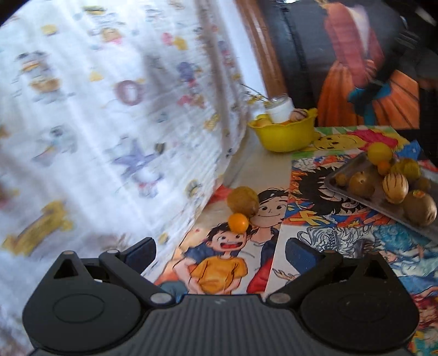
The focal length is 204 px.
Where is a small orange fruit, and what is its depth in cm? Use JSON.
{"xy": [238, 222], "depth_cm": 32.0}
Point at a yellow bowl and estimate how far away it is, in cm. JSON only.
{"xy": [284, 134], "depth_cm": 50.2}
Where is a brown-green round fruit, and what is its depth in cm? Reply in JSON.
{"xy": [243, 201], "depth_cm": 33.5}
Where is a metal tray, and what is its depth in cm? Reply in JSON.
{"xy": [353, 192], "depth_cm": 29.8}
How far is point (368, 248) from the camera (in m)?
0.207
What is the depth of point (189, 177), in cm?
26.9
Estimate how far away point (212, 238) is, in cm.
33.3
